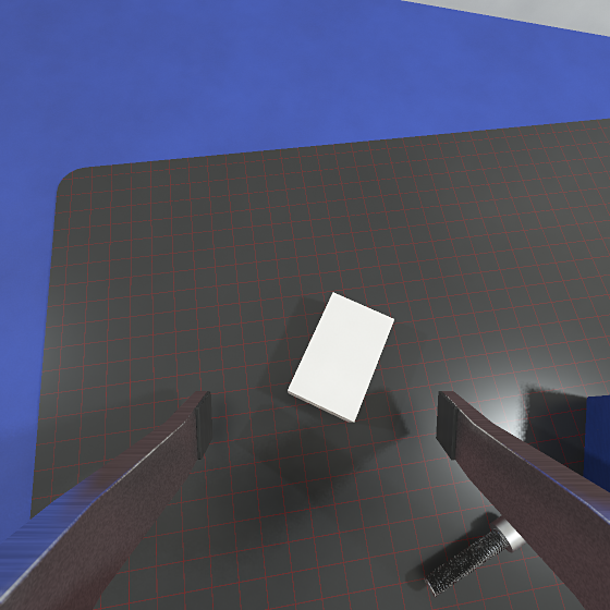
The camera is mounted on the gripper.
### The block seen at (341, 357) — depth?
About 16.7 centimeters

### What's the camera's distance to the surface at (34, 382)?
About 17.7 centimeters

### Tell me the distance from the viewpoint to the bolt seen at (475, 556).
About 15.0 centimeters

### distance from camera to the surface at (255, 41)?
About 25.7 centimeters

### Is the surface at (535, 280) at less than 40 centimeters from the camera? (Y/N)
Y

